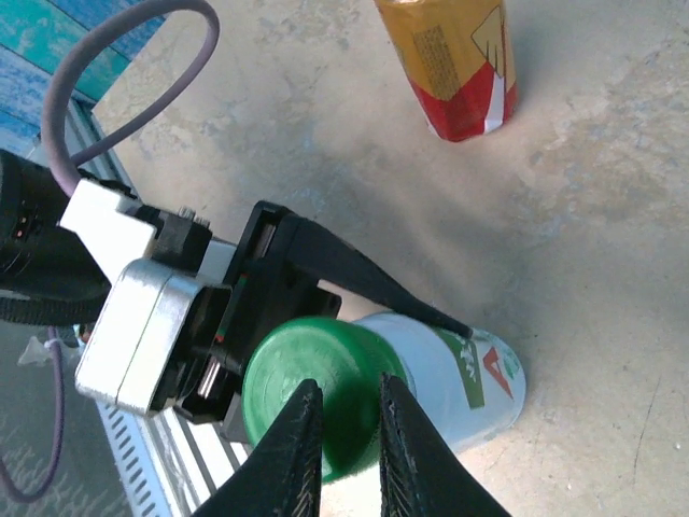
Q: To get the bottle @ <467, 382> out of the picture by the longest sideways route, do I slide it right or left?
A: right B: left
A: B
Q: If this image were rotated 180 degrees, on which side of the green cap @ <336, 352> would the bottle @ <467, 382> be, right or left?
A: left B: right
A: A
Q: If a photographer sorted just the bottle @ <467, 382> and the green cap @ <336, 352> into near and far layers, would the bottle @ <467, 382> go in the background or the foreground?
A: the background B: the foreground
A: A
